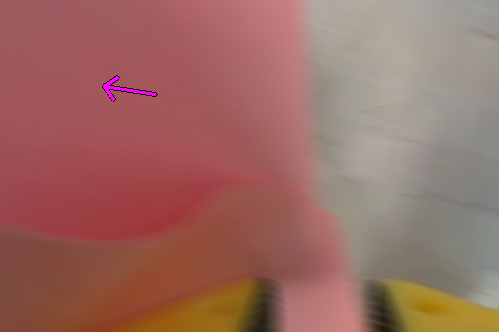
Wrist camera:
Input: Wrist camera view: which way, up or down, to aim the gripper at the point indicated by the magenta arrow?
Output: Up
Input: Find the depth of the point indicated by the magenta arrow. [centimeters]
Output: 6.6cm
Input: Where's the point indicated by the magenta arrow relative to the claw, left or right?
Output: Left
